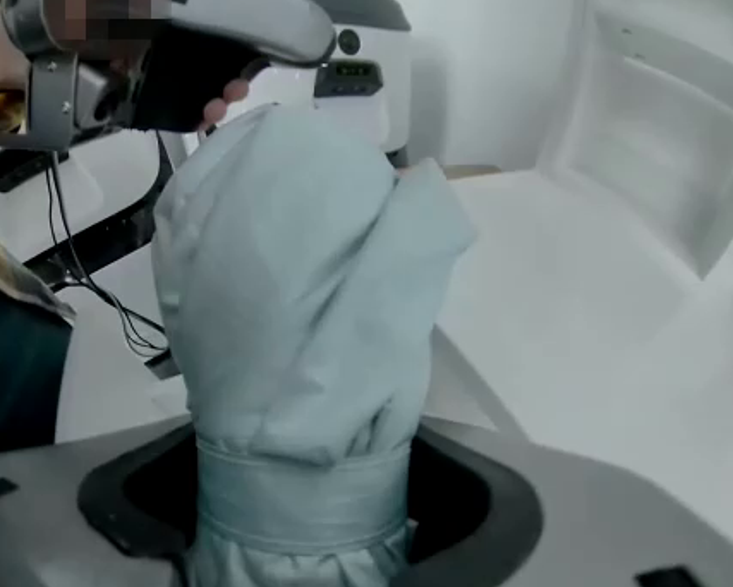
1. camera-to-spot at column 361, row 117 minus camera-to-spot at column 109, row 114?
[a] 202.2 centimeters
[b] 44.3 centimeters
[c] 432.2 centimeters
[d] 94.6 centimeters
[b]
2. What's the z-distance of the spot at column 369, row 167 from the camera?
[a] 13.1 centimeters
[b] 49.9 centimeters
[c] 25.5 centimeters
[d] 6.7 centimeters
[d]
3. Distance of the strap at column 277, row 508 from the lens?
[a] 9.8 centimeters
[b] 18.2 centimeters
[c] 5.2 centimeters
[c]
4. Please determine how far apart the strap at column 277, row 508 and the spot at column 531, row 246 are.
[a] 39.4 centimeters
[b] 24.1 centimeters
[b]
5. The spot at column 361, row 117 is how far from the spot at column 405, row 268?
[a] 121.9 centimeters
[b] 59.2 centimeters
[b]
6. Straight-line distance, the spot at column 109, row 114 to the spot at column 292, row 187?
[a] 12.3 centimeters
[b] 19.1 centimeters
[a]
